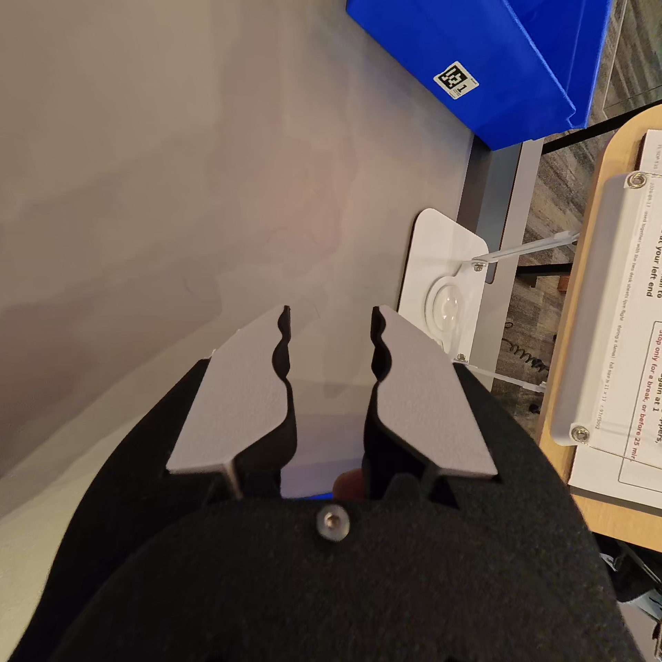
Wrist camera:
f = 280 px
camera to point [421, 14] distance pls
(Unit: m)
0.239 meters

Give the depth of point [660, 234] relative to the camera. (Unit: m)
0.211 meters

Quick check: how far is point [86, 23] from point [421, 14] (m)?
0.252 meters

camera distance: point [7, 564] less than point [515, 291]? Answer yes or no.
yes

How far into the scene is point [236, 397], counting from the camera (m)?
0.078 meters

